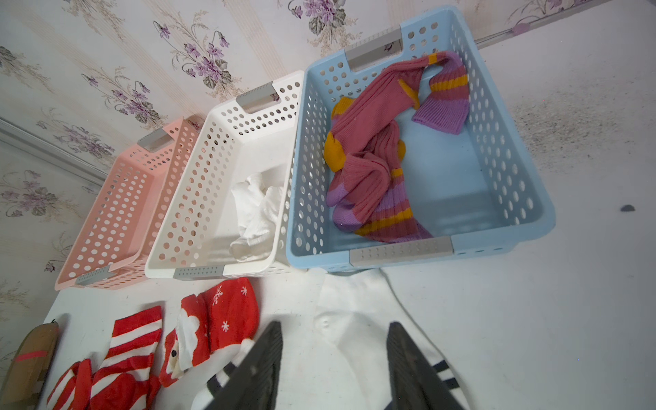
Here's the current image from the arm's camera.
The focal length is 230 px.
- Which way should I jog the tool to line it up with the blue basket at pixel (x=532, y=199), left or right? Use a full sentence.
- To grasp the blue basket at pixel (x=532, y=199), the jaws have to slide right.
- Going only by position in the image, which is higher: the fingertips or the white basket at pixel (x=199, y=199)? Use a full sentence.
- In the image, the white basket at pixel (x=199, y=199) appears higher than the fingertips.
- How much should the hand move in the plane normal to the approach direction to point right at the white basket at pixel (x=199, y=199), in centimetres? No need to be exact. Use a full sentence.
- The sideways and vertical offset from the gripper's axis to the white basket at pixel (x=199, y=199) is 22 centimetres to the left and 8 centimetres down.
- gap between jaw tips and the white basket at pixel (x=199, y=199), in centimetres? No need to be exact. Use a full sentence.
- Measured from the fingertips, the white basket at pixel (x=199, y=199) is 37 centimetres away.
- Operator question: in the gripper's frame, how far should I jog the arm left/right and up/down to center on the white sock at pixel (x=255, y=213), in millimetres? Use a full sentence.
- The in-plane displacement from the gripper axis to the white sock at pixel (x=255, y=213) amounts to 114 millimetres to the left and 79 millimetres down.
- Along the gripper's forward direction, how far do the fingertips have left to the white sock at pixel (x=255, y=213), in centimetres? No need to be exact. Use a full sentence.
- For the fingertips to be even with the white sock at pixel (x=255, y=213), the arm must advance 24 centimetres.
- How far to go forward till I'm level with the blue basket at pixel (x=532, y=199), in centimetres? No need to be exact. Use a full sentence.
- Projected onto the approach axis, the distance from the fingertips to the blue basket at pixel (x=532, y=199) comes to 9 centimetres.
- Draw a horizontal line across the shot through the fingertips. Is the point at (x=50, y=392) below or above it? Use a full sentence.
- In the shot, the point at (x=50, y=392) is below the fingertips.
